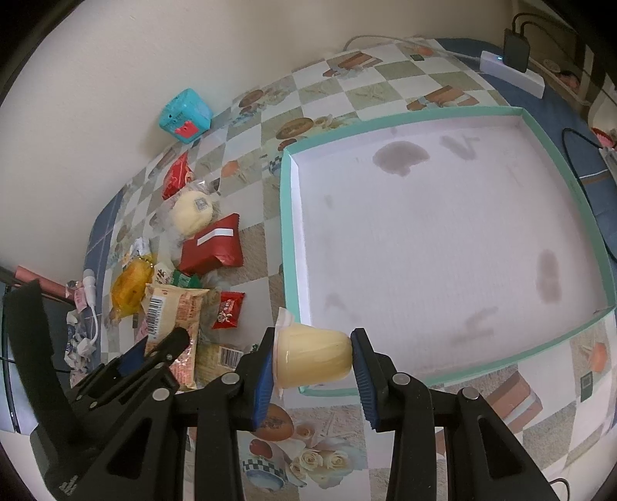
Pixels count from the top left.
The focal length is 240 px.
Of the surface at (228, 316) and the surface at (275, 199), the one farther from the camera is the surface at (275, 199).
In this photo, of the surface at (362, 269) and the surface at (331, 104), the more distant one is the surface at (331, 104).
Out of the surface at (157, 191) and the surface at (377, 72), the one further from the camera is the surface at (157, 191).
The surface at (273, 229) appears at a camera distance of 238 millimetres.
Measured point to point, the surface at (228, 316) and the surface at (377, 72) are 395 millimetres apart.
